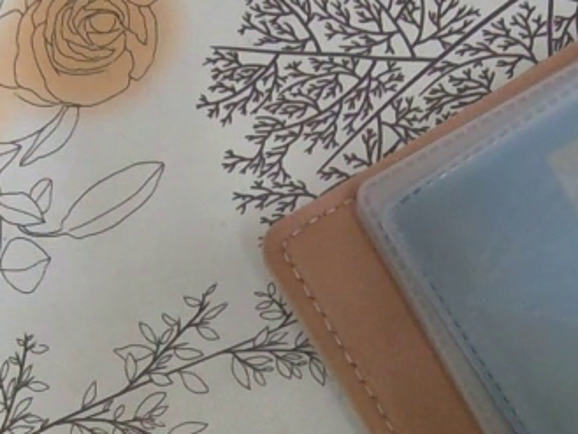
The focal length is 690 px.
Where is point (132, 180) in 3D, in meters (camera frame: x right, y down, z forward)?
(-0.027, -0.006, 0.119)

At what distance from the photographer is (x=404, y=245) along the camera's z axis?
0.103 metres

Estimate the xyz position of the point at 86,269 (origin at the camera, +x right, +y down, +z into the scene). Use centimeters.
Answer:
(-3.4, 0.9, 11.7)

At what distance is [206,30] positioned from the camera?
12.2 centimetres

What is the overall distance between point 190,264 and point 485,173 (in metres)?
0.049

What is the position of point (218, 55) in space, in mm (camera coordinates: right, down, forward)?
(-12, -27, 121)

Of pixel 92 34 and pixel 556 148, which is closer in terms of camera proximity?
pixel 556 148

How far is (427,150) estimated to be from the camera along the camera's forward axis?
10.9 cm

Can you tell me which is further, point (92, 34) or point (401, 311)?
point (92, 34)

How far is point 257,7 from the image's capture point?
0.122 m

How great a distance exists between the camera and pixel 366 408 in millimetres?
105

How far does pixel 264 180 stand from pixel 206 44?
0.086ft

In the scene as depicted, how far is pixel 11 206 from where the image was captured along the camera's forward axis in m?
0.121

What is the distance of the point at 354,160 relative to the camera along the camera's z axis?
0.375 feet

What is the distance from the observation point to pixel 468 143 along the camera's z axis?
0.349 feet

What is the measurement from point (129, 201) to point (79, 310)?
0.020m

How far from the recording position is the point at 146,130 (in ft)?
0.394

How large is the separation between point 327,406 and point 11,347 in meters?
0.055

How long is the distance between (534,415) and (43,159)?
3.60 inches

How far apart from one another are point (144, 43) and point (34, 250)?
4.1 centimetres
